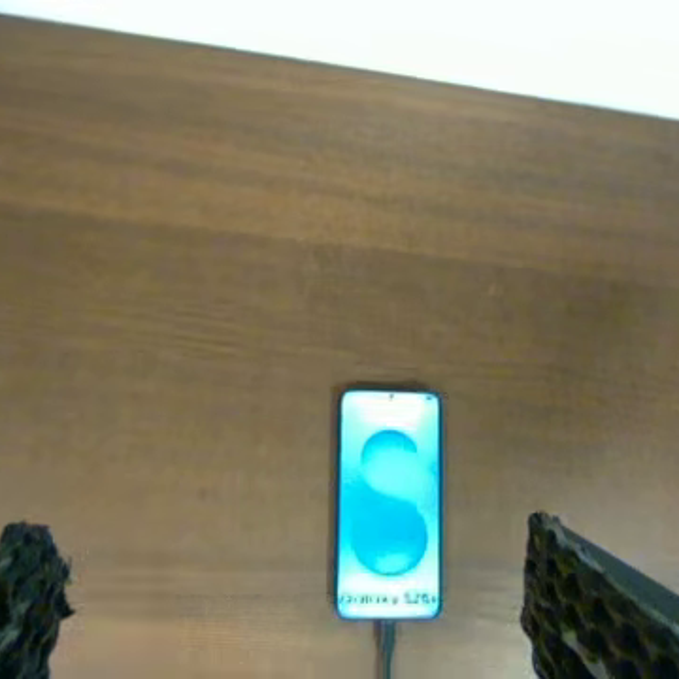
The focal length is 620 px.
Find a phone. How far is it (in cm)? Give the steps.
Position in the image: (391, 417)
Edge pixels: (389, 389), (389, 617)
Span in the image = 617 - 389 = 228 px
Actual span ~ 15.9 cm
Depth = focal length * actual span / span in the image = 620 * 15.9 / 228 = 43.2 cm
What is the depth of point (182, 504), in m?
0.427
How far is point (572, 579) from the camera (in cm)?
8.3
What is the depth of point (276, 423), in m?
0.443
